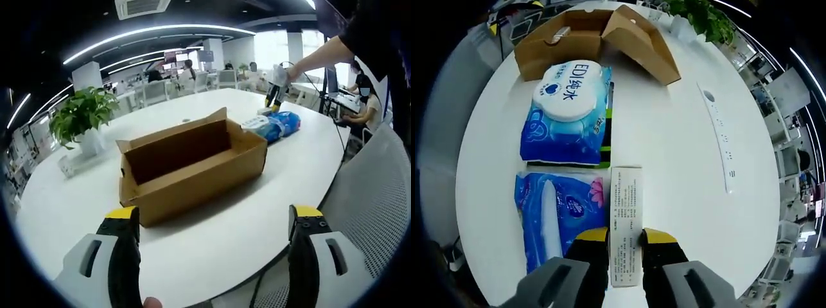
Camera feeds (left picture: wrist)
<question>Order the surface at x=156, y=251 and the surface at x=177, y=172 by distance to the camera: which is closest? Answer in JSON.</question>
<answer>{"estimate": "surface at x=156, y=251"}</answer>
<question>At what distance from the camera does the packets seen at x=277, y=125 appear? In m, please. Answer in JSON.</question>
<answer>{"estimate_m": 0.399}</answer>
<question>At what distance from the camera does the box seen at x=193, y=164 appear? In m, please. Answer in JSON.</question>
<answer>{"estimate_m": 0.360}</answer>
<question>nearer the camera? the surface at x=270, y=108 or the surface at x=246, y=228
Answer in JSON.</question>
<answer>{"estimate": "surface at x=246, y=228"}</answer>
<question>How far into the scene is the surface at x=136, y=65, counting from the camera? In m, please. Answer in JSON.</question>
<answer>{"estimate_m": 4.730}</answer>
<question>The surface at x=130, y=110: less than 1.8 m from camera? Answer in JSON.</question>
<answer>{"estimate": false}</answer>
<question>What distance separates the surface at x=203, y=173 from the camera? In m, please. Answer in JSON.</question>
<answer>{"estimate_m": 0.209}</answer>
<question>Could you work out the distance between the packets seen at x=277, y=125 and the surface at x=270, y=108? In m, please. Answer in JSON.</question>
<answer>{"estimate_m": 0.145}</answer>
